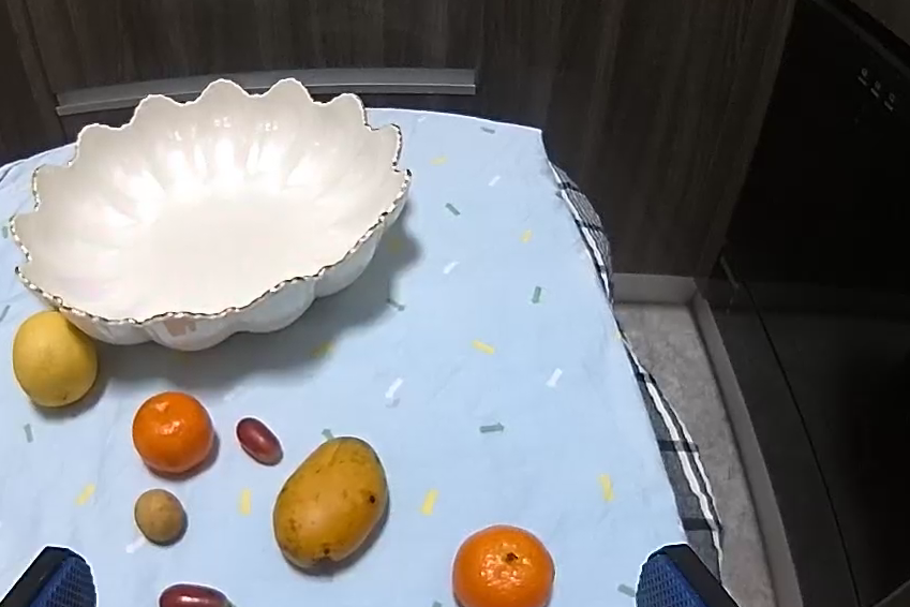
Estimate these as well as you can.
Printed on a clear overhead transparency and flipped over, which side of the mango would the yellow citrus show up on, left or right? Right
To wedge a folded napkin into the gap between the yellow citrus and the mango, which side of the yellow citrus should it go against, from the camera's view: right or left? Right
